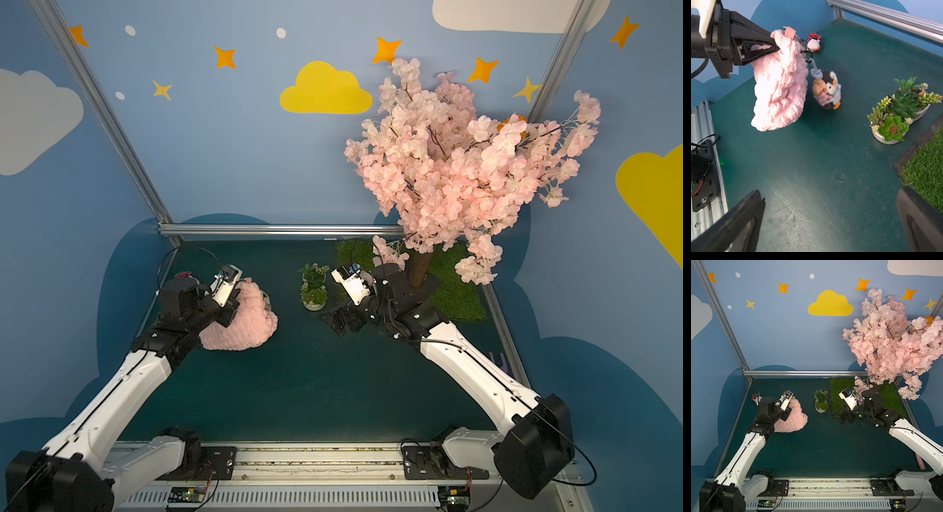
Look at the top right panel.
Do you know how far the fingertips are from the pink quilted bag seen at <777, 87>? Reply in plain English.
The distance separating the pink quilted bag seen at <777, 87> from the fingertips is 18.8 cm.
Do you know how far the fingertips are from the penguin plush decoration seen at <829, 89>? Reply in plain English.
The distance separating the penguin plush decoration seen at <829, 89> from the fingertips is 29.6 cm.
